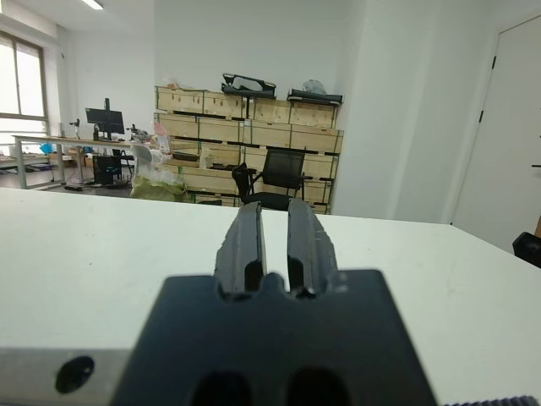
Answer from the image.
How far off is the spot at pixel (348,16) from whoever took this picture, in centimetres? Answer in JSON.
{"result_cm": 255.6}
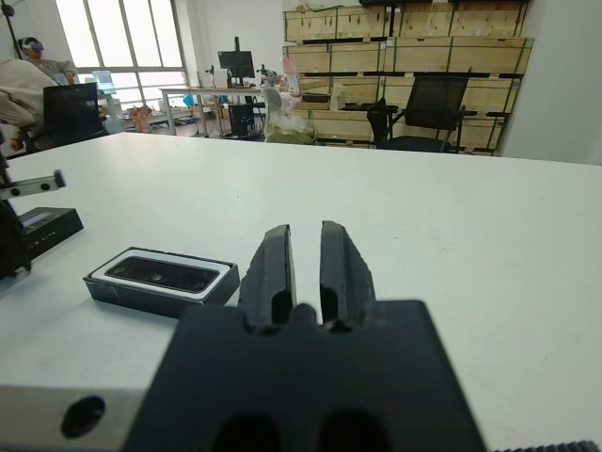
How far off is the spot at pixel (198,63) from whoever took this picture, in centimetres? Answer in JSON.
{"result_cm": 396.0}
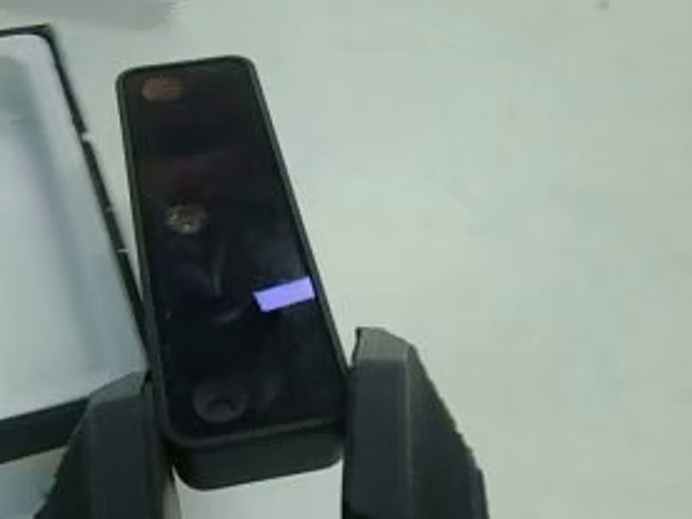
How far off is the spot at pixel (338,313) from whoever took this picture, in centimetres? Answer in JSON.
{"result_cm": 19.6}
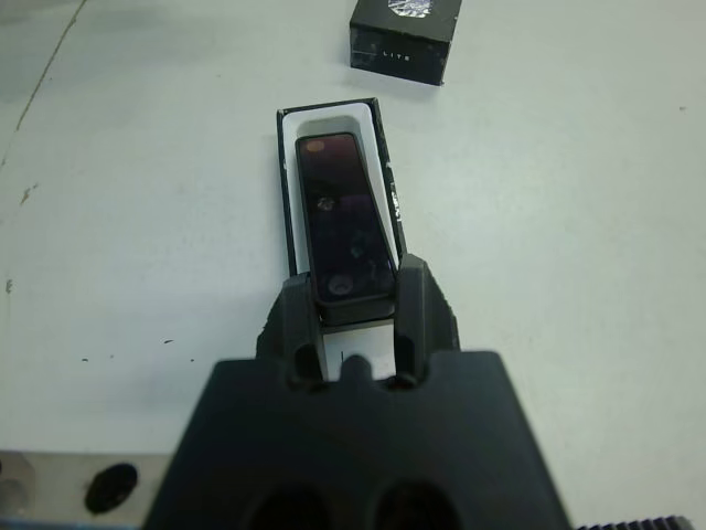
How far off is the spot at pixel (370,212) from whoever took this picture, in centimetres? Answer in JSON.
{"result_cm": 13.8}
